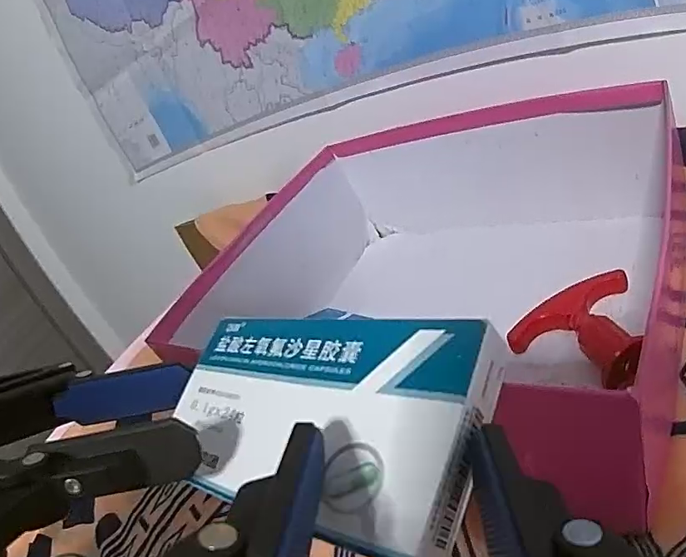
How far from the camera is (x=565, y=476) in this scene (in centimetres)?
16.5

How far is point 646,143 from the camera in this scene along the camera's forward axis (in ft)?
0.938

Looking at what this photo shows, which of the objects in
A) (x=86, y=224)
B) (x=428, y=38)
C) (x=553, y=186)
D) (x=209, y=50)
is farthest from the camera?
(x=86, y=224)

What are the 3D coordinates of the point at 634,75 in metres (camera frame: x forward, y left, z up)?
(0.314, -0.209, 0.155)

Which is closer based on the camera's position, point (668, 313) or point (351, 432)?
point (351, 432)

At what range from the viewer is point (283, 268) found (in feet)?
1.321

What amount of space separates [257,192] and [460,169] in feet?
1.053

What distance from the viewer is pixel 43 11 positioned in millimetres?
636

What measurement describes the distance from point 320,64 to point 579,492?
426 mm

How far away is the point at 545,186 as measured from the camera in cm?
35.6

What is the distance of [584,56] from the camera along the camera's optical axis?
327 mm

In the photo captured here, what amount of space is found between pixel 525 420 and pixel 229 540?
11.0 centimetres

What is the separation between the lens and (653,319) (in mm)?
137

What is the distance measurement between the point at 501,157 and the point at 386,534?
313 millimetres

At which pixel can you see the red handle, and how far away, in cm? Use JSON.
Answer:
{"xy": [581, 329], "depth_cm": 26.2}

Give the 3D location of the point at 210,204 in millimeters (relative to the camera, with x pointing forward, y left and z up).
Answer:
(711, 189, 107)

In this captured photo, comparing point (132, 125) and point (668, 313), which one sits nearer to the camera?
point (668, 313)

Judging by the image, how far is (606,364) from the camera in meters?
0.227
